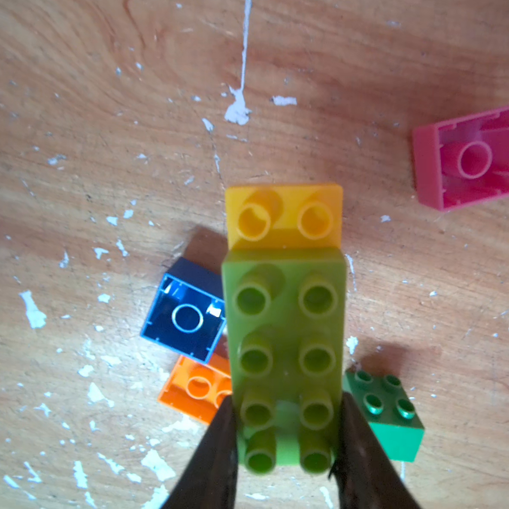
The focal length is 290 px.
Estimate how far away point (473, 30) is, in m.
0.12
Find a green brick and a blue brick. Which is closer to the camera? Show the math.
Green brick: at (283, 288), depth ≈ 7.3 cm
Blue brick: at (186, 316), depth ≈ 12.9 cm
Comparison: 7.3 < 12.9
Answer: green brick
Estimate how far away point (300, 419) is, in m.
0.08
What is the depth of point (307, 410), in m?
0.08
